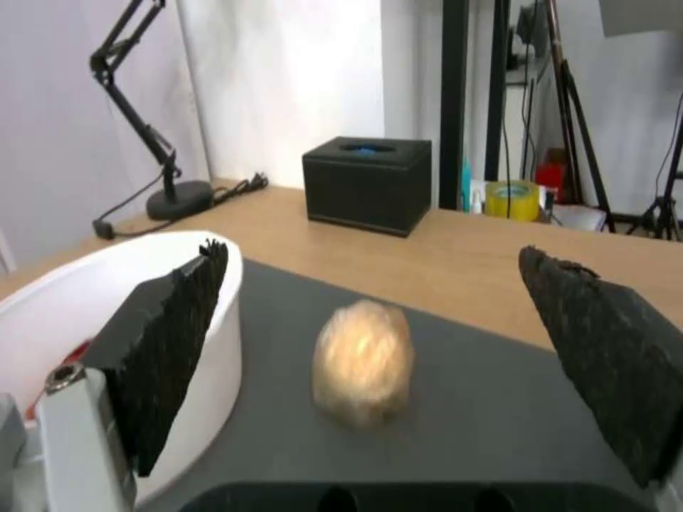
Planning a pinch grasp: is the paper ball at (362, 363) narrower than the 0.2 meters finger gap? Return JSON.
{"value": true}
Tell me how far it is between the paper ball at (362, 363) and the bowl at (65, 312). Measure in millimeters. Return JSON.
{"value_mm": 309}
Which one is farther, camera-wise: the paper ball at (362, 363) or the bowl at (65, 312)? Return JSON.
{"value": "bowl"}
